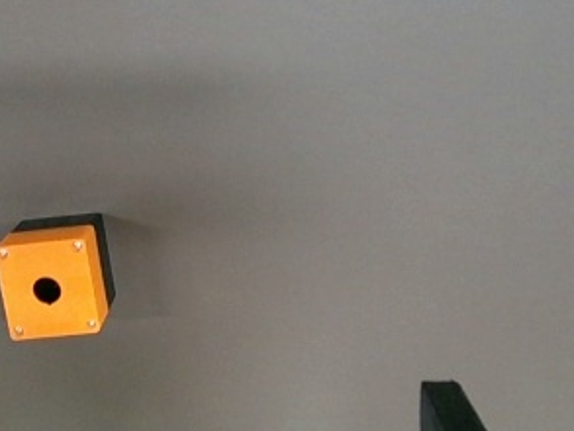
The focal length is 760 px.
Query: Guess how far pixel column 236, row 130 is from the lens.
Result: 609 mm
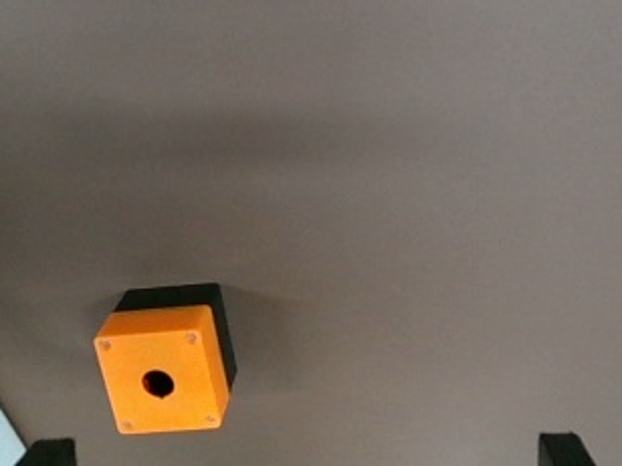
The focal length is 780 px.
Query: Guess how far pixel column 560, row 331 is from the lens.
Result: 559 mm
